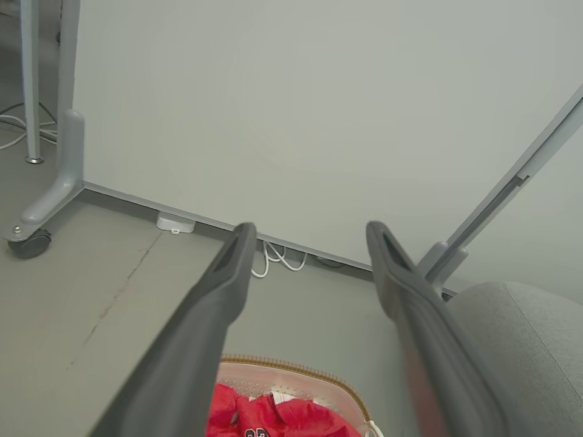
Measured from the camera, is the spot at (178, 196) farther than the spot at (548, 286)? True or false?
False.
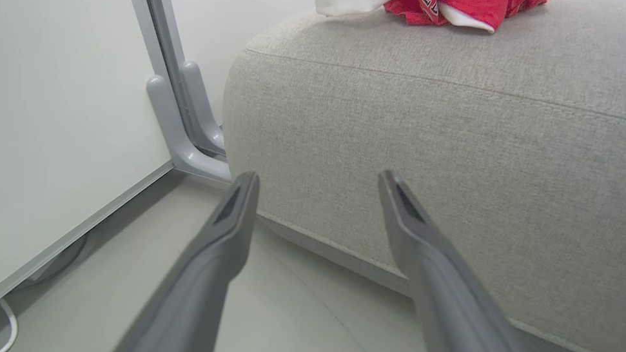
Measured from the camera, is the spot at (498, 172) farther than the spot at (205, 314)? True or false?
True.
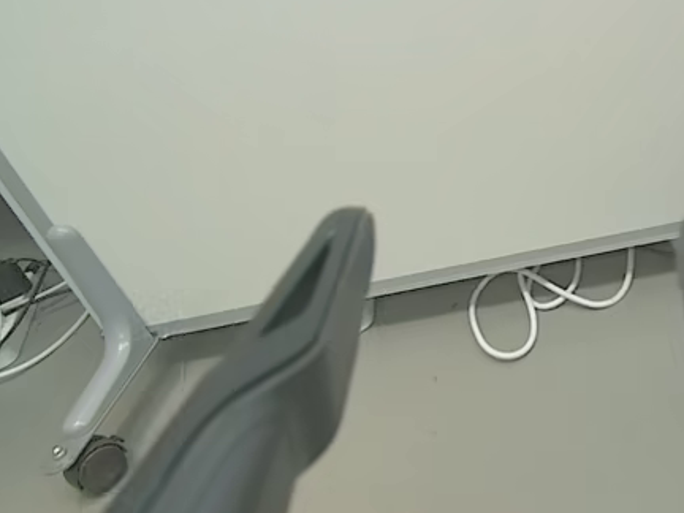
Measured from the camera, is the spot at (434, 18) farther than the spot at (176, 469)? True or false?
True.
